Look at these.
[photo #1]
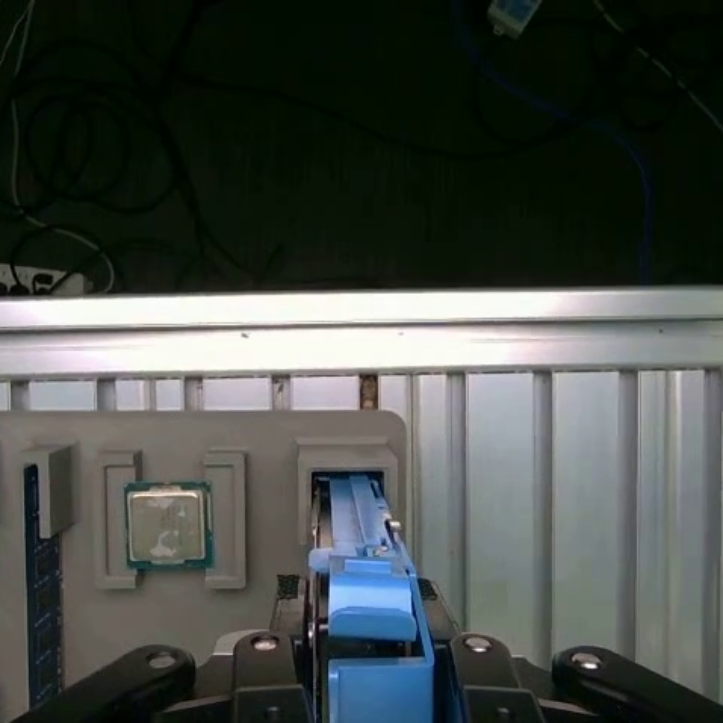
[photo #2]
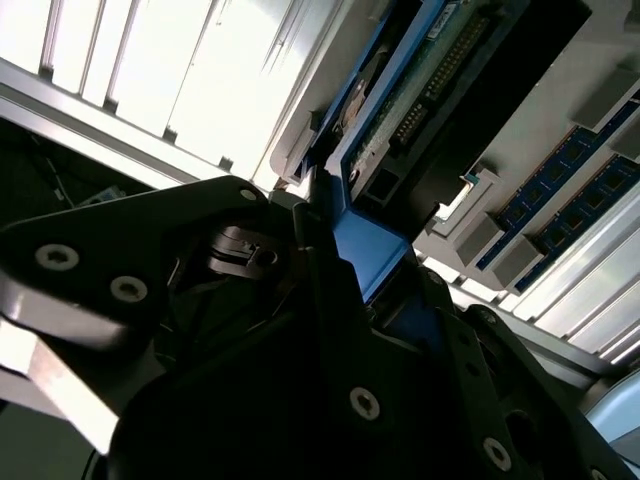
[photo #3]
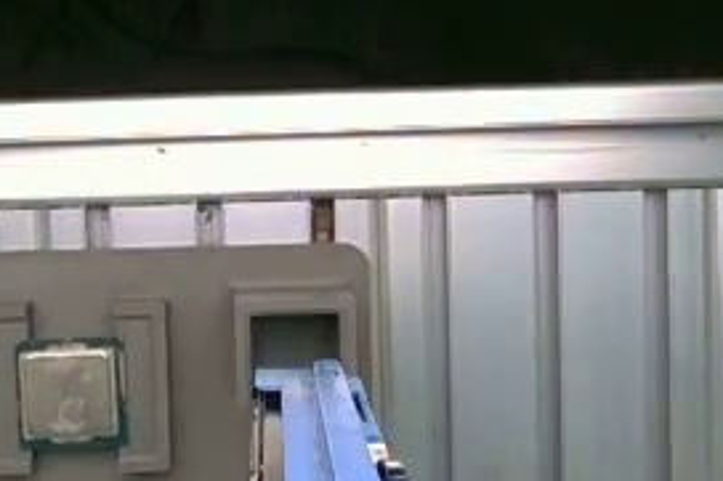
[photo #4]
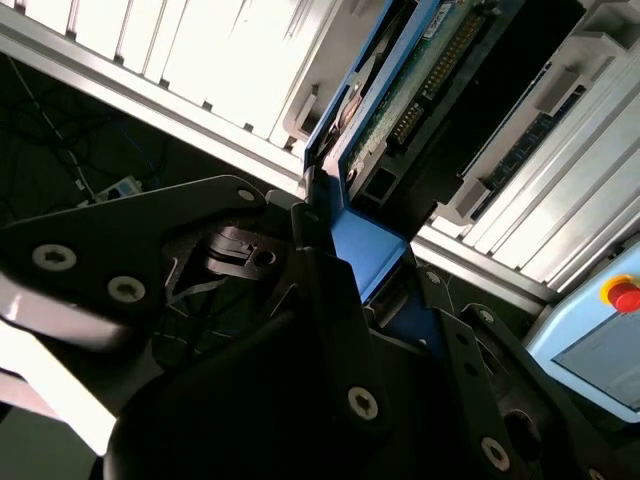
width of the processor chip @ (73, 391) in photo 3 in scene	1.4 in.
